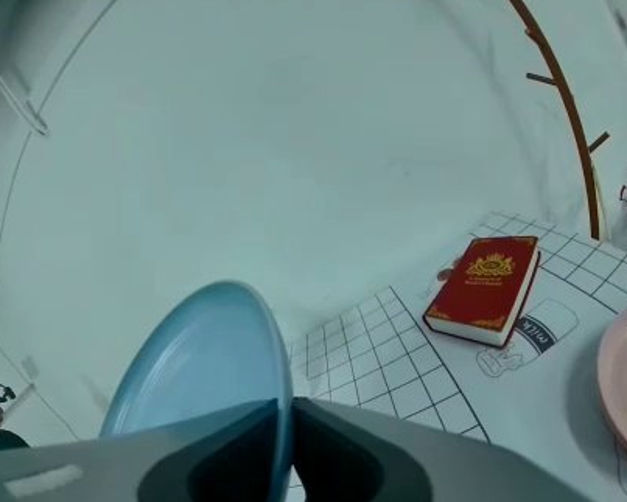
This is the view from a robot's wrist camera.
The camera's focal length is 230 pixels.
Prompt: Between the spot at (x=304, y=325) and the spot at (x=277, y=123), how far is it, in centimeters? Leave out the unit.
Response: 63.5

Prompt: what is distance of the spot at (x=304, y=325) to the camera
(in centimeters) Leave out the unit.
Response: 78.1

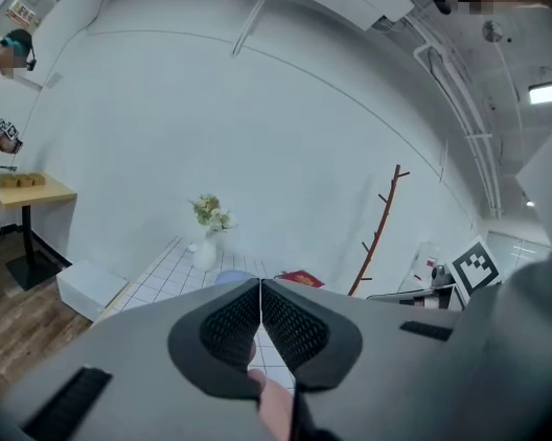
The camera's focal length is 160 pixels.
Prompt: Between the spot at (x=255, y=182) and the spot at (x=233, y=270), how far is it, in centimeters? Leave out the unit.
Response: 51.8

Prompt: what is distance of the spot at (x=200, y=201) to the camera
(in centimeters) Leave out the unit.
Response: 58.9

